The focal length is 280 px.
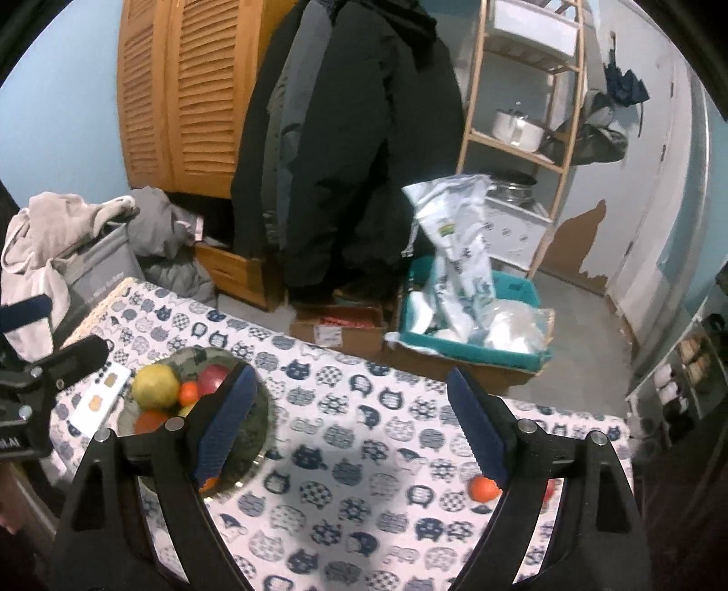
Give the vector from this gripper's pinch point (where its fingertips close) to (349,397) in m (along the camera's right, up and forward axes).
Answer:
(-0.004, -0.109, 0.247)

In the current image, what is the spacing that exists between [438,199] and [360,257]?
0.839ft

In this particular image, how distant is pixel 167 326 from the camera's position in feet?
1.498

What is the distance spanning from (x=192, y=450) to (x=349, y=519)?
0.304m

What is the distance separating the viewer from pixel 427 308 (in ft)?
2.043

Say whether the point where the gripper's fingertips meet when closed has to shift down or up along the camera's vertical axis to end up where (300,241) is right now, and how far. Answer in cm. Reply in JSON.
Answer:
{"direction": "up", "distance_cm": 14.9}

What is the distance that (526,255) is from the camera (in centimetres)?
67.0

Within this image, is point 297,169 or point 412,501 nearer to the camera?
point 412,501

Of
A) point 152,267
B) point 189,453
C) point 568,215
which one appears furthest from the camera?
point 568,215

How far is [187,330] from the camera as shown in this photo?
0.455 meters

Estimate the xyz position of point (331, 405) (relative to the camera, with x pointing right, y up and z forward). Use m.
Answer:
(-0.028, -0.154, 0.367)

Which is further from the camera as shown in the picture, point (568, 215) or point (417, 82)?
point (568, 215)

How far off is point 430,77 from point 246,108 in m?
0.479

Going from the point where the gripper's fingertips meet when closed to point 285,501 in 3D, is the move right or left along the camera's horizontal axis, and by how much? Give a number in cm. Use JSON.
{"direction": "left", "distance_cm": 8.0}

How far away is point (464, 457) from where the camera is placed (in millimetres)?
333

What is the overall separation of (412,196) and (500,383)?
456mm

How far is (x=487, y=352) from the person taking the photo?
0.508 meters

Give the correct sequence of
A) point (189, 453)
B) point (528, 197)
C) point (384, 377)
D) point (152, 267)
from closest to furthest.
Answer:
point (189, 453)
point (384, 377)
point (528, 197)
point (152, 267)

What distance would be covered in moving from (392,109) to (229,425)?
58.3cm

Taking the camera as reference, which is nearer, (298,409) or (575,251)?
(298,409)

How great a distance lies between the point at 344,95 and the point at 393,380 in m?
0.517

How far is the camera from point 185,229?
2.686ft

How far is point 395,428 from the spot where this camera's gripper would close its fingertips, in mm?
286

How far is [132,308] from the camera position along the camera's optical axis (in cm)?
46.7

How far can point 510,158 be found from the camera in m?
0.775

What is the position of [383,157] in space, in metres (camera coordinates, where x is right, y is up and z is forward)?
(0.066, 0.280, 0.527)

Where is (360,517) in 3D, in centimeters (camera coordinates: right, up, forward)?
(1.1, -27.2, 26.3)
